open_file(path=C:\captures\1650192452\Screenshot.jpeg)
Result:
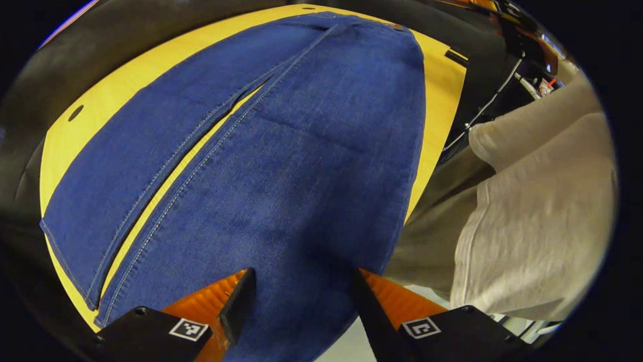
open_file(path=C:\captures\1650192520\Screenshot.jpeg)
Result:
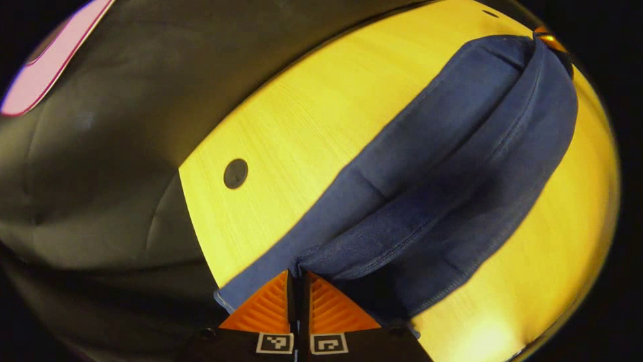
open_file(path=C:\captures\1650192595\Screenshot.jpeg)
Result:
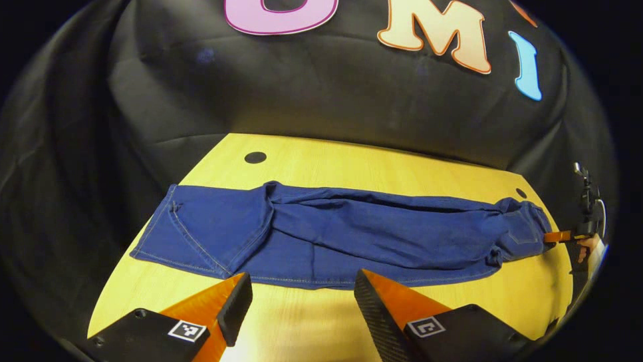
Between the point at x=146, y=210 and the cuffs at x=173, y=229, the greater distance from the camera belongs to the point at x=146, y=210.
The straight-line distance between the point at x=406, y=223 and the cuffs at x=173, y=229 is 0.389 metres.
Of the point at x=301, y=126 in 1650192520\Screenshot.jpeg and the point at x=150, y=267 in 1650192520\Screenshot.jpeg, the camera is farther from the point at x=150, y=267 in 1650192520\Screenshot.jpeg.
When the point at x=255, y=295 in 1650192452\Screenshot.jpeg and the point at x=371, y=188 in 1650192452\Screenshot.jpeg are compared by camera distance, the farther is the point at x=371, y=188 in 1650192452\Screenshot.jpeg.
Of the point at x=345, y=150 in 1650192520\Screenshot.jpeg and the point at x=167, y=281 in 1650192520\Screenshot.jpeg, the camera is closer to the point at x=345, y=150 in 1650192520\Screenshot.jpeg.
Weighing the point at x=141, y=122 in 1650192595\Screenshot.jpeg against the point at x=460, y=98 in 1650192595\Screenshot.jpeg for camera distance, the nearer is the point at x=460, y=98 in 1650192595\Screenshot.jpeg.
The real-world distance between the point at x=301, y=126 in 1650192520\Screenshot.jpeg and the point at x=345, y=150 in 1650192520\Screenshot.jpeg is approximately 0.083 metres.
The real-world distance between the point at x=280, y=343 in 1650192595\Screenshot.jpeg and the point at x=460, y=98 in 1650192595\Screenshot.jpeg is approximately 0.653 metres.
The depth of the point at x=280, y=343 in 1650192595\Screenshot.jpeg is 0.177 metres.
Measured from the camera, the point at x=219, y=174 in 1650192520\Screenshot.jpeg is 0.334 metres away.
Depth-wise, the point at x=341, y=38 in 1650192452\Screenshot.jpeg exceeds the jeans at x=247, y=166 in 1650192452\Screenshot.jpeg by 0.140 metres.
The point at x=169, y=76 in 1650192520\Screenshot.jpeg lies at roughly 0.216 metres from the camera.
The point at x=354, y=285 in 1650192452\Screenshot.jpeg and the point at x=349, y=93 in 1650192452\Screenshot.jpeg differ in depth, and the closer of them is the point at x=354, y=285 in 1650192452\Screenshot.jpeg.
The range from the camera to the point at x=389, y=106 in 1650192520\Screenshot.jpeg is 0.262 metres.
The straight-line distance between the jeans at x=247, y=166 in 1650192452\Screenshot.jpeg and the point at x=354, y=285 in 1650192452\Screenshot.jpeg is 0.131 metres.
